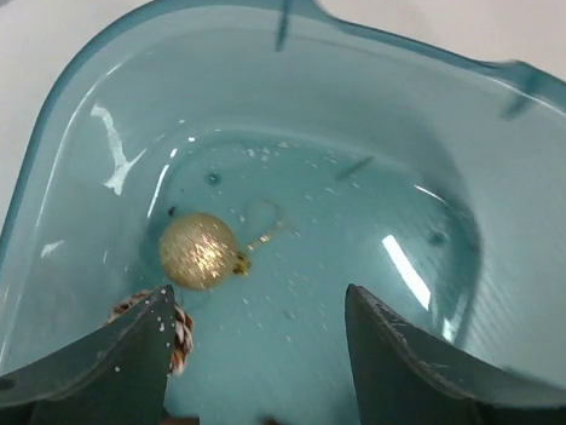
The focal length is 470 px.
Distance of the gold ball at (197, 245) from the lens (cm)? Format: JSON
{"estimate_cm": 22.0}
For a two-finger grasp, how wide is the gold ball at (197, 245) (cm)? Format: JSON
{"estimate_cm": 3.6}
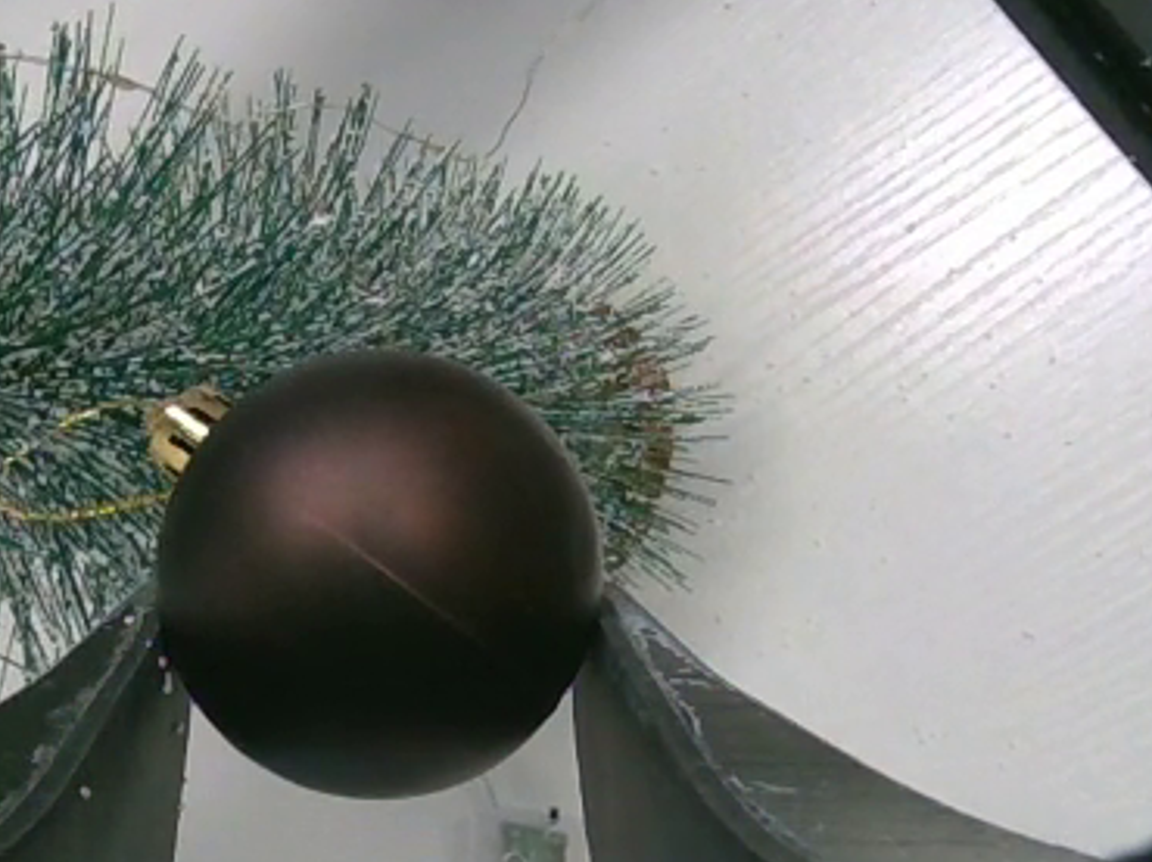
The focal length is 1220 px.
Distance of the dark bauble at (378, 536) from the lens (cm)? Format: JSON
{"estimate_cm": 11.9}
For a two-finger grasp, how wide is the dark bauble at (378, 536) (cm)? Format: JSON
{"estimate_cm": 4.7}
